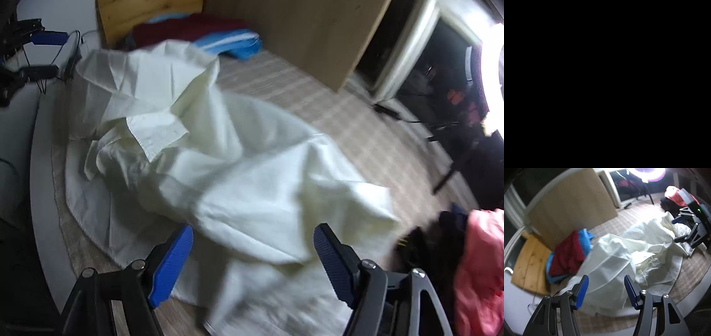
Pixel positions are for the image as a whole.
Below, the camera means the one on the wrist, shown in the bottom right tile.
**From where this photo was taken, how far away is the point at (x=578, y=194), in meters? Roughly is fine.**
The camera is 0.33 meters from the point at (x=578, y=194).

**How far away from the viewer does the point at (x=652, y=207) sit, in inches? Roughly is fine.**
The camera is 17 inches from the point at (x=652, y=207).

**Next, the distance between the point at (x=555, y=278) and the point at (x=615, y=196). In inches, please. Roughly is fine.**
approx 24 inches

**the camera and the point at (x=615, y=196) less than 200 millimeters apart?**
no

